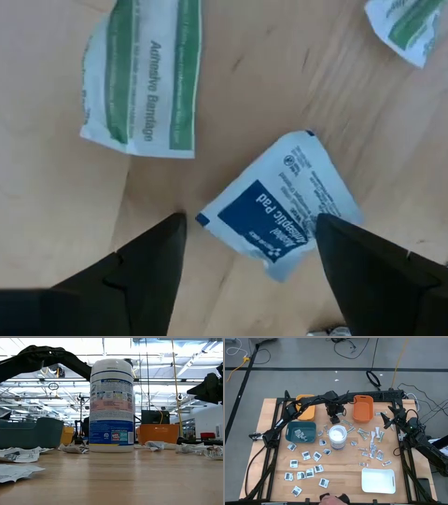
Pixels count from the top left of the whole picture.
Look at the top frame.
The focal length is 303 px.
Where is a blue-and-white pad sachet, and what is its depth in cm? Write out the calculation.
Pixel: (279, 205)
Edges: (240, 252), (334, 168)
Size in the image = sqrt((334 - 240)^2 + (252 - 168)^2) = 126 px
True size ≈ 4.0 cm
Distance from the camera = focal length * true size / size in the image = 303 * 4.0 / 126 = 9.6 cm
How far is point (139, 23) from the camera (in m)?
0.07
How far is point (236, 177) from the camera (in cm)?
9.3
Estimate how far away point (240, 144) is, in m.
0.09
